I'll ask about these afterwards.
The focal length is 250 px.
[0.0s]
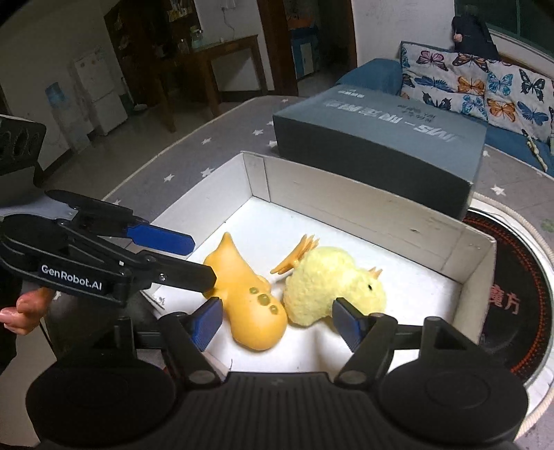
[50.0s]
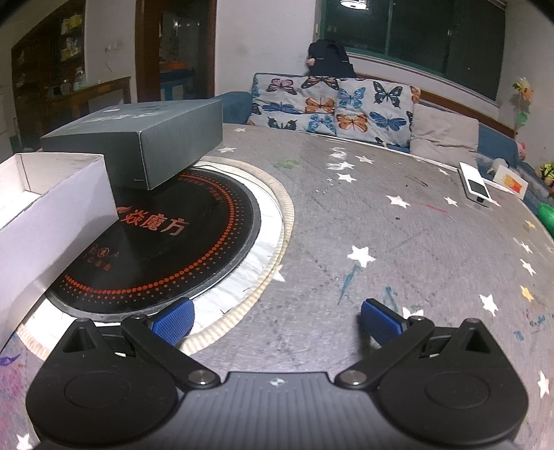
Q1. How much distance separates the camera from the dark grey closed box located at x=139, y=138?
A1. 221 millimetres

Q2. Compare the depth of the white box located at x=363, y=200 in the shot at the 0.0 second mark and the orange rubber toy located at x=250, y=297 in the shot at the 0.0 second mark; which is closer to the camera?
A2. the orange rubber toy

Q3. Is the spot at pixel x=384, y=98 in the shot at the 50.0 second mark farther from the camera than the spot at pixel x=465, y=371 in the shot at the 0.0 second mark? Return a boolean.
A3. true

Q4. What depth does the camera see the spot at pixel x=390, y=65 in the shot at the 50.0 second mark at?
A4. 1836 millimetres

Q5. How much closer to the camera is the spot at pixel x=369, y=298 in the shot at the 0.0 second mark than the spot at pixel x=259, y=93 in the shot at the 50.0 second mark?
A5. 1423 millimetres

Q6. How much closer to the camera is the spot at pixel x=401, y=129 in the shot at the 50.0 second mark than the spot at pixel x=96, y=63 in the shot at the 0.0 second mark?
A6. 917 millimetres

